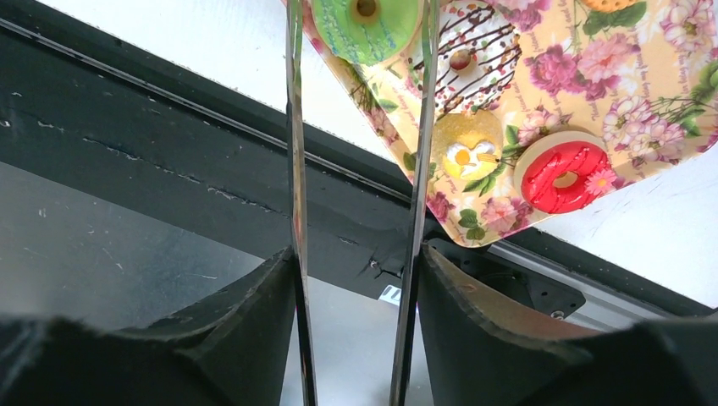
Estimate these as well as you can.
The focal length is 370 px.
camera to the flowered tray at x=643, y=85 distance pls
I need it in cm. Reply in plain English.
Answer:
The flowered tray at x=643, y=85 is at a depth of 25.8 cm.
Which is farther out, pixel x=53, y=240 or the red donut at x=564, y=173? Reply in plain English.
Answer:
Seen from the camera, of pixel x=53, y=240 and the red donut at x=564, y=173 the further one is pixel x=53, y=240.
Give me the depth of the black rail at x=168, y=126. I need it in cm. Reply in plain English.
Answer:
The distance between the lens and the black rail at x=168, y=126 is 30.8 cm.
